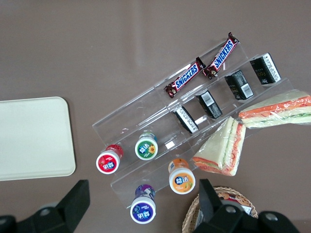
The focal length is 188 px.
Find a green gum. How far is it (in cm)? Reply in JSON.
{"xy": [147, 148], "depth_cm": 44.9}
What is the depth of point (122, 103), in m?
0.605
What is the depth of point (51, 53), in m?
0.590
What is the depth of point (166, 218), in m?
0.641
